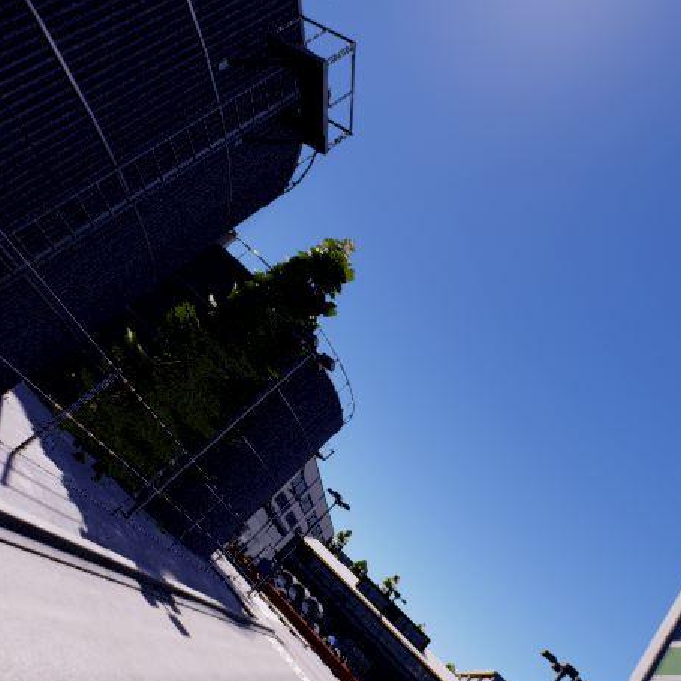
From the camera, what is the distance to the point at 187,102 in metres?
11.8

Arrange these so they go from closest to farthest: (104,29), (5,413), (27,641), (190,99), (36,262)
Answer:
(27,641) → (104,29) → (36,262) → (190,99) → (5,413)

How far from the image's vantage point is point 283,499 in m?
58.8

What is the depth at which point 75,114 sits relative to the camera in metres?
10.0

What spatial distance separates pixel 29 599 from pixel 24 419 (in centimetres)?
1083

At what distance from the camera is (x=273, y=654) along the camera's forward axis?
2204 centimetres

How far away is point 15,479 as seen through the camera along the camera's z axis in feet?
32.8

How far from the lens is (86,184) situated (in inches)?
414

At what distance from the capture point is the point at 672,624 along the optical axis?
57.5 ft

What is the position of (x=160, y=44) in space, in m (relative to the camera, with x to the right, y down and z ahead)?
(-3.92, -6.33, 10.72)

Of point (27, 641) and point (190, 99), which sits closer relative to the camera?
point (27, 641)

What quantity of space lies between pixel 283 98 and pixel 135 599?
1345 centimetres

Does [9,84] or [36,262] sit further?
[36,262]

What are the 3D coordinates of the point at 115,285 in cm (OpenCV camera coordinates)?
(-666, -158, 1395)

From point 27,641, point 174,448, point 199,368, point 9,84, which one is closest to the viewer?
point 27,641

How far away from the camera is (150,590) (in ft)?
39.2

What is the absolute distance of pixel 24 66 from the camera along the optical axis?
9092 millimetres

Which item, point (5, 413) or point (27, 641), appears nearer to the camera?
point (27, 641)

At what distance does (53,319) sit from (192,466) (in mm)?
8417

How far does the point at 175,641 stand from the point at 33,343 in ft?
28.6

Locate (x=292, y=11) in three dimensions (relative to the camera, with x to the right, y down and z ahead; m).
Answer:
(-1.27, -8.20, 12.77)

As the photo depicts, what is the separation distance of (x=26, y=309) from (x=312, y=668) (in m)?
33.2

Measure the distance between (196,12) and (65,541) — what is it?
11.5 meters
